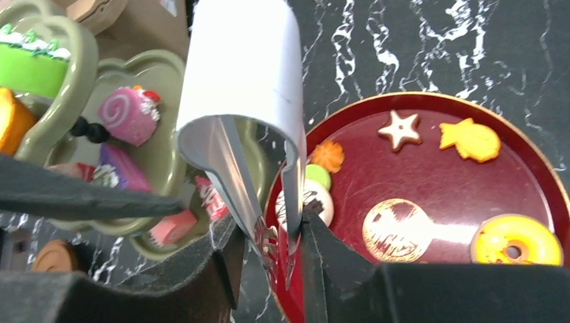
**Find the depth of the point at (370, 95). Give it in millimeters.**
That's 424mm.

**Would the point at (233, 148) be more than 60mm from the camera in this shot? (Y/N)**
Y

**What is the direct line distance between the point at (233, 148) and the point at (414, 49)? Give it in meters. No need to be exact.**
Approximately 0.38m.

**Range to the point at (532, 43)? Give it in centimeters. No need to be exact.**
It's 36cm away.

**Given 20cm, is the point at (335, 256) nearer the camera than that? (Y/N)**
Y

